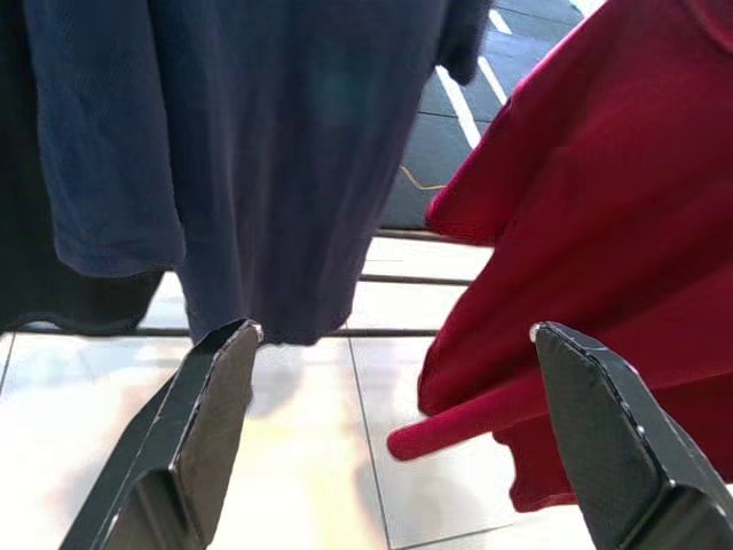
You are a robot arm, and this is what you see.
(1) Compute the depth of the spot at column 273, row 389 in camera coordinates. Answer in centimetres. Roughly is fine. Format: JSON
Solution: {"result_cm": 82}
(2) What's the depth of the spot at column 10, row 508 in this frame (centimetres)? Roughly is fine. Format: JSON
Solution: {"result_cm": 61}
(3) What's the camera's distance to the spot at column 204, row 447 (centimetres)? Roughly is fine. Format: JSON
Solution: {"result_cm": 8}
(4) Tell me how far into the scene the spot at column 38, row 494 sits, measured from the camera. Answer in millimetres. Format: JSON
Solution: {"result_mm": 632}
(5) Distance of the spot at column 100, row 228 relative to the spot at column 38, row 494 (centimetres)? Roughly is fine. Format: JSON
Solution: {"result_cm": 62}
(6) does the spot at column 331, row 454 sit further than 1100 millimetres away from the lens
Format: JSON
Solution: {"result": false}
